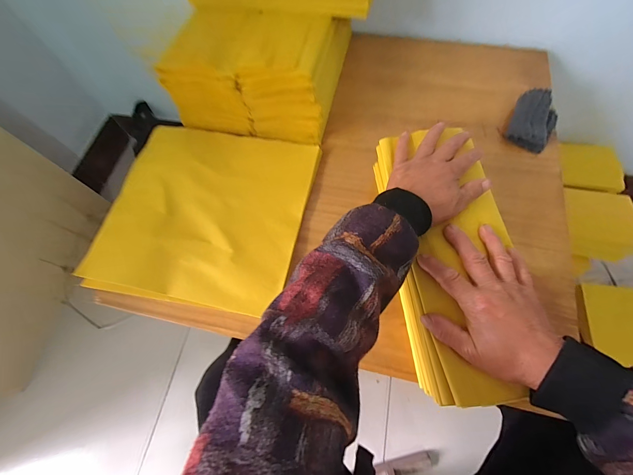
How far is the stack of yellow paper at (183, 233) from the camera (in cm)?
47.6
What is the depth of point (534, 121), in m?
0.479
